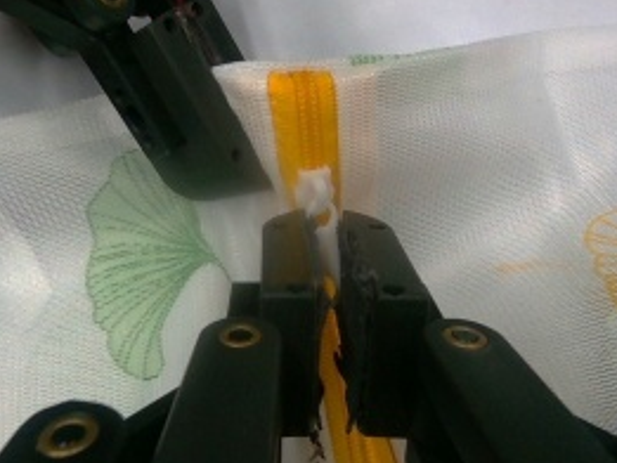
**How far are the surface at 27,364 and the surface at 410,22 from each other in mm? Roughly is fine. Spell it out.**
One hundred fifty-four millimetres.

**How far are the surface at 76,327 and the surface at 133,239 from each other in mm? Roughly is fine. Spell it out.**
Twenty-eight millimetres.

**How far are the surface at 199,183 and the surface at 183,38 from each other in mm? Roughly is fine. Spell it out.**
Twenty-eight millimetres.

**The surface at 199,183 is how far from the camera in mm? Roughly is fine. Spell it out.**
One hundred six millimetres.

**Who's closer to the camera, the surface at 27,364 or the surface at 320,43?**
The surface at 27,364.

